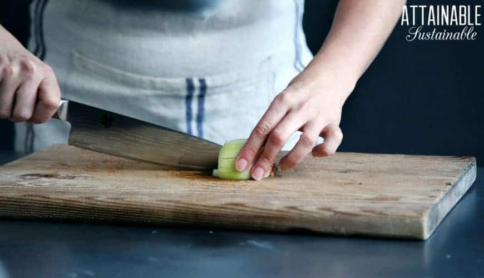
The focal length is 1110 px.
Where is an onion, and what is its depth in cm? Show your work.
Position in the image: (230, 162)
Opposite edges: (222, 146), (245, 179)
Apparent span = √((245 − 222)² + (179 − 146)²) = 40 px
Actual span ≈ 4.8 cm
Depth = focal length × actual span ÷ apparent span = 1110 × 4.8 ÷ 40 = 133.2 cm
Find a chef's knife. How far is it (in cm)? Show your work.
Position in the image: (135, 138)
Opposite edges: (53, 117), (217, 160)
Apparent span = √((217 − 53)² + (160 − 117)²) = 170 px
Actual span ≈ 21.2 cm
Depth = focal length × actual span ÷ apparent span = 1110 × 21.2 ÷ 170 = 138.4 cm
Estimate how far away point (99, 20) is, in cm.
158.8
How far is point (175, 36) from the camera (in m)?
1.58
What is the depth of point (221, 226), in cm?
120.8
